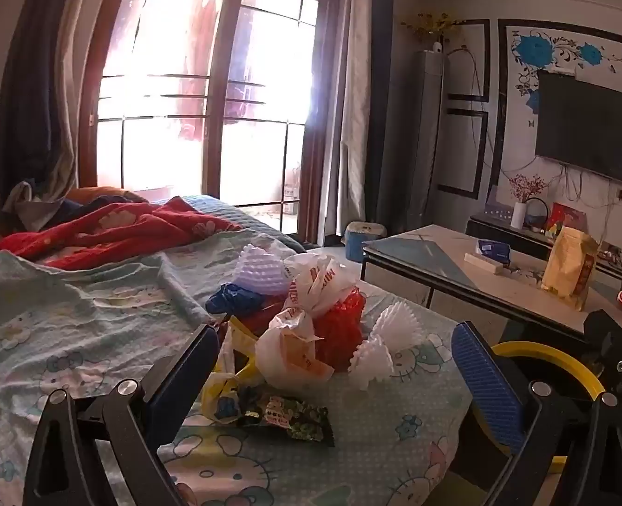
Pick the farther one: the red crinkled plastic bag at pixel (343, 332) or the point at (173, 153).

the point at (173, 153)

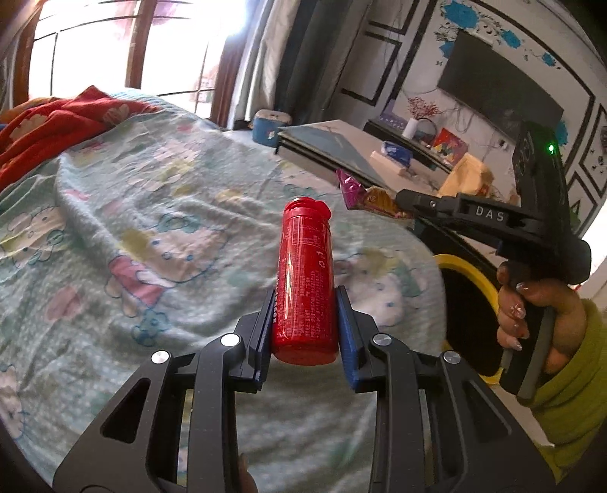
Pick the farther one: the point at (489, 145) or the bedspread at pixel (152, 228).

the point at (489, 145)

